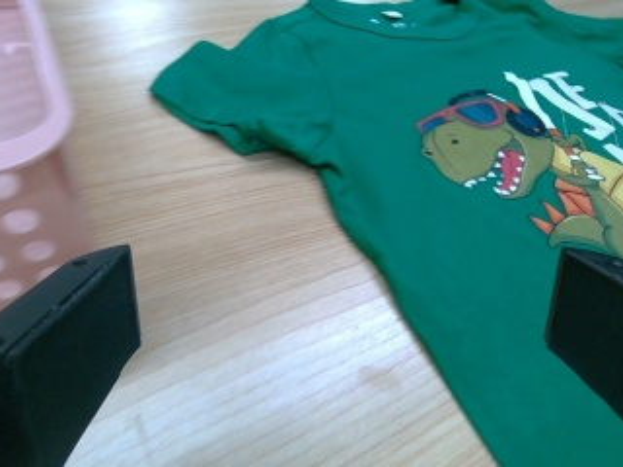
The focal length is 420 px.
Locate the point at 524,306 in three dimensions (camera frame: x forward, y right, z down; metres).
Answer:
(0.194, 0.097, 0.033)

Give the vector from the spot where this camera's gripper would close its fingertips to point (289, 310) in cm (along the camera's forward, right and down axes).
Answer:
(6.3, -1.7, 2.6)

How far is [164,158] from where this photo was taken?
223 mm

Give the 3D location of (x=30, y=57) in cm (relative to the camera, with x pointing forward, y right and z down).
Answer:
(26.1, -17.9, -11.2)

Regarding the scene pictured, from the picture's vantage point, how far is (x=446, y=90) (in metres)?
0.298

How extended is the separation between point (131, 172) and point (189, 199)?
0.036m

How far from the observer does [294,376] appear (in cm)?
15.9

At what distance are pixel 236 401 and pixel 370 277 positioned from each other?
0.262ft

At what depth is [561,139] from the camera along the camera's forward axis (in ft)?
0.927

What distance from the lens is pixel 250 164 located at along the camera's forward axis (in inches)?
9.01

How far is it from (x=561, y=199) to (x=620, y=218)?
0.034m

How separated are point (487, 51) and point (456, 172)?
0.525 ft

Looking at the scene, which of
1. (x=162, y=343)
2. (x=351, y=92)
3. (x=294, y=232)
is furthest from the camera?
(x=351, y=92)

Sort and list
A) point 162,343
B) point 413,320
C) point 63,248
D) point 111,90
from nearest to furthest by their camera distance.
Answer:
1. point 63,248
2. point 162,343
3. point 413,320
4. point 111,90

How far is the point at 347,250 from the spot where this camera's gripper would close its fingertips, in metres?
0.089

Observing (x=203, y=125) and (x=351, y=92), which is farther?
(x=351, y=92)

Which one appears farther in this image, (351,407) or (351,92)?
(351,92)

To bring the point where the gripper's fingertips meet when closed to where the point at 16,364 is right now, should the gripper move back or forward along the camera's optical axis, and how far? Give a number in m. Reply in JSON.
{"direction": "back", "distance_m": 0.059}

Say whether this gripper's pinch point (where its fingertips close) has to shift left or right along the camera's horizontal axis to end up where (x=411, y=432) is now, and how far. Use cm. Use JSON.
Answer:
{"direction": "right", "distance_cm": 2.8}

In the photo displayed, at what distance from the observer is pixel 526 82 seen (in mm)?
322

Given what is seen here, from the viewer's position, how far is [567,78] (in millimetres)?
339

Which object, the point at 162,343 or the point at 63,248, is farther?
the point at 162,343

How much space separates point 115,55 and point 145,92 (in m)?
0.050

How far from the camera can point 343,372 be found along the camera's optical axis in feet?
0.532

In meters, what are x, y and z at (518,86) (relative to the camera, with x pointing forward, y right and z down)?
(0.316, 0.154, -0.110)

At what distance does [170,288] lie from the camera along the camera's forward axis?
0.572 ft

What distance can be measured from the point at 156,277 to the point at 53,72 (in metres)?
0.087
